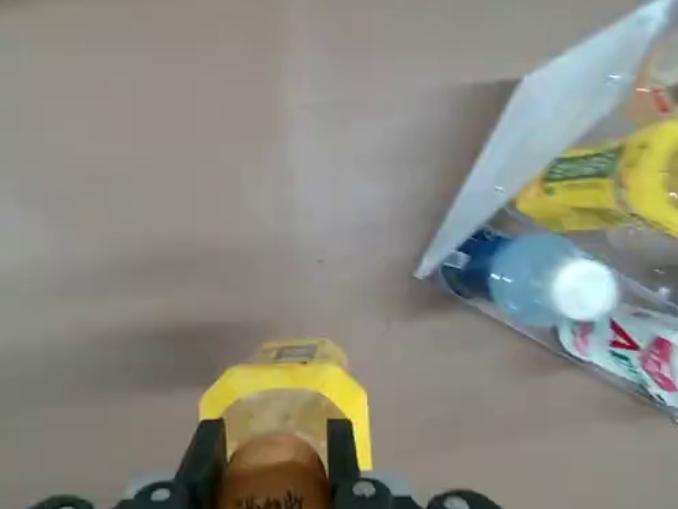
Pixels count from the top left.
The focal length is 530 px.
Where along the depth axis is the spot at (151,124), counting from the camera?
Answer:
20.4 in.
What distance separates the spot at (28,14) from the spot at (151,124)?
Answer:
6.2 in.
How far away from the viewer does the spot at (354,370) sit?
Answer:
21.9 in.
